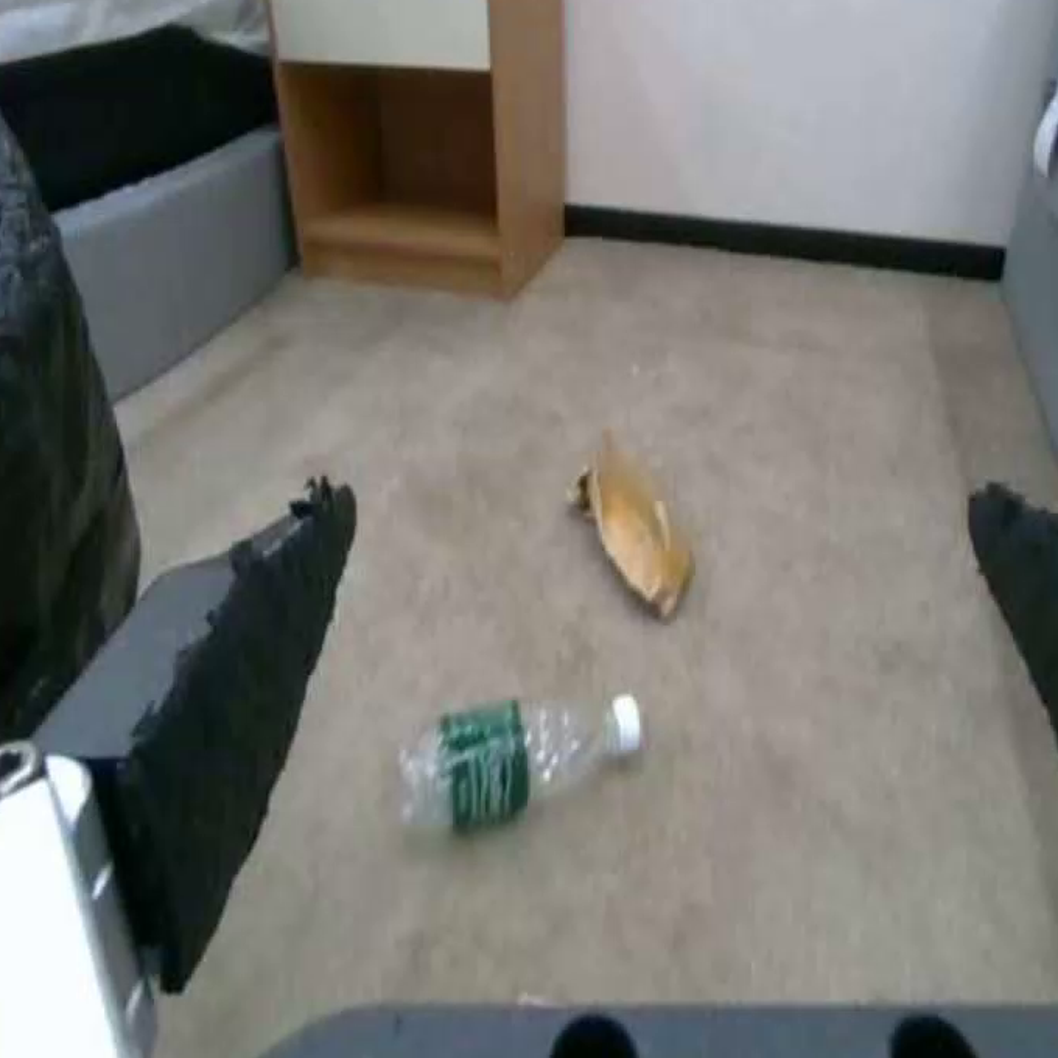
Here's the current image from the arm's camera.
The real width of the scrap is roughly 7 cm.
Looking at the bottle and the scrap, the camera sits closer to the bottle.
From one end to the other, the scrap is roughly 16 cm.
